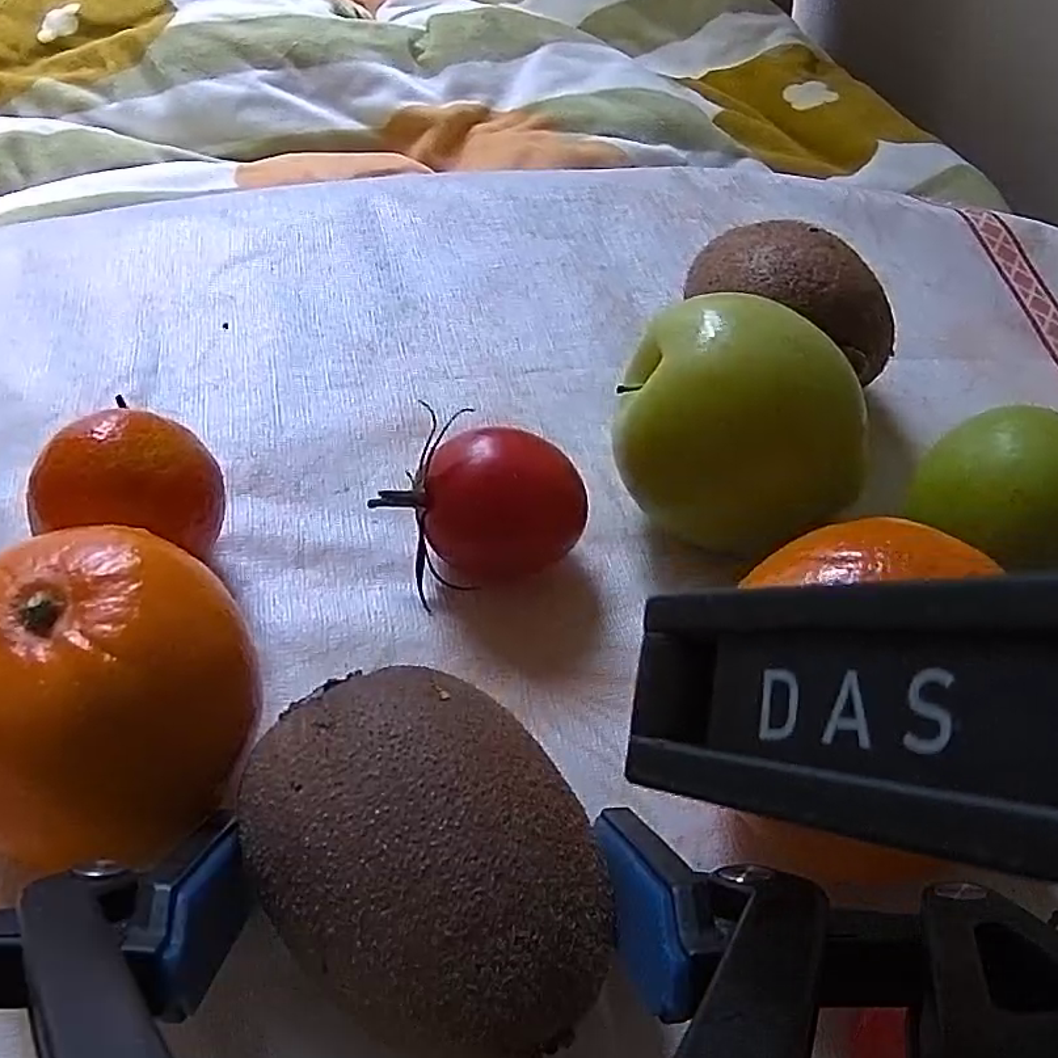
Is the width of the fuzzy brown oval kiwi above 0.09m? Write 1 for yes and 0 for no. 0
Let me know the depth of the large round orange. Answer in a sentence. The distance between the camera and the large round orange comes out to 0.136m.
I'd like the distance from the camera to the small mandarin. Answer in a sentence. From where the picture was taken, the small mandarin is about 0.177m away.
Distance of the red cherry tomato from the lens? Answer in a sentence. The z-distance from the camera to the red cherry tomato is 0.189m.
